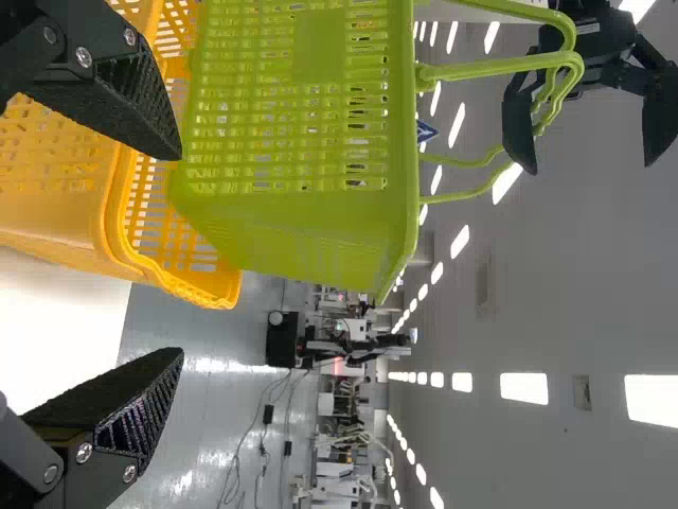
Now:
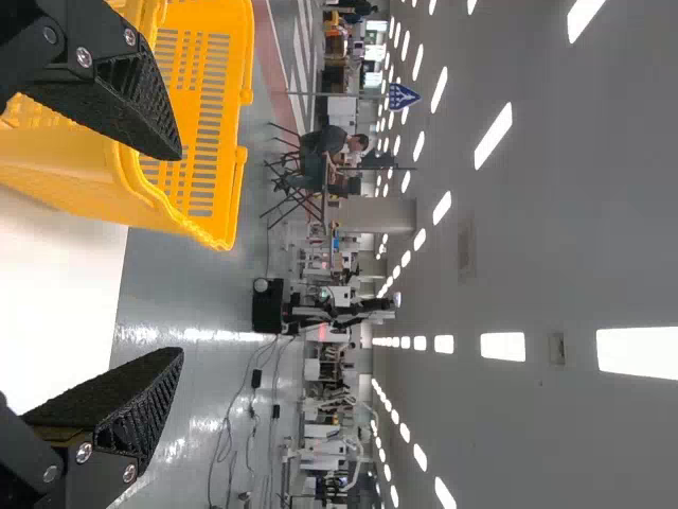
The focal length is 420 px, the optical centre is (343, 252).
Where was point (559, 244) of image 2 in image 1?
[582, 282]
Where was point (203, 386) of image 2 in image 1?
[214, 422]
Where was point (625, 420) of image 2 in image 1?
[661, 476]
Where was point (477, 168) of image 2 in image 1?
[495, 202]
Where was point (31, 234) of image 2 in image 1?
[24, 292]
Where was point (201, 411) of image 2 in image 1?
[210, 448]
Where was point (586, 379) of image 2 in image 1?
[614, 426]
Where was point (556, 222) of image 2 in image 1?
[578, 259]
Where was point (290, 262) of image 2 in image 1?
[306, 294]
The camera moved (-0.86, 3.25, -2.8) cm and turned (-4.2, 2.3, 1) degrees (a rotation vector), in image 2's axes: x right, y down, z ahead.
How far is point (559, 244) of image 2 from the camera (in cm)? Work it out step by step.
In image 1: (582, 282)
Lens distortion: small
Corrected for the turn = (582, 282) rotated by (4.2, -2.3, -1) degrees = (560, 247)
Parallax in y = 247 - 244 = 3 px, too small to triangulate
Depth by eye ~ 338.4 cm
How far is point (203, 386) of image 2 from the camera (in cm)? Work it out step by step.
In image 1: (214, 422)
Lens distortion: small
Corrected for the turn = (214, 422) rotated by (4.2, -2.3, -1) degrees = (202, 391)
Parallax in y = 391 - 386 = 5 px, too small to triangulate
Depth by eye ~ 304.9 cm
